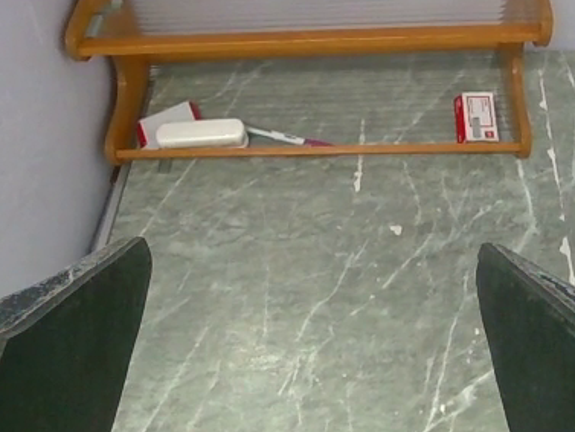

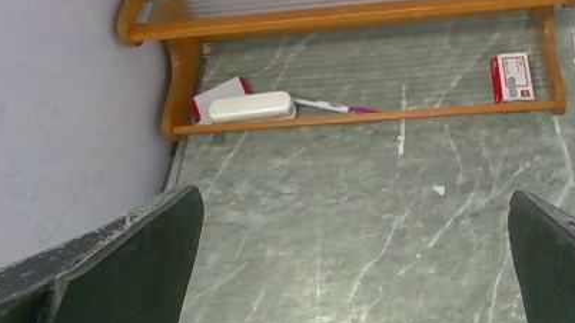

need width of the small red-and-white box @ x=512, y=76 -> approx. 4.8 cm
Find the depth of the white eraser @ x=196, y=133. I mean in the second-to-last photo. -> approx. 70.3 cm
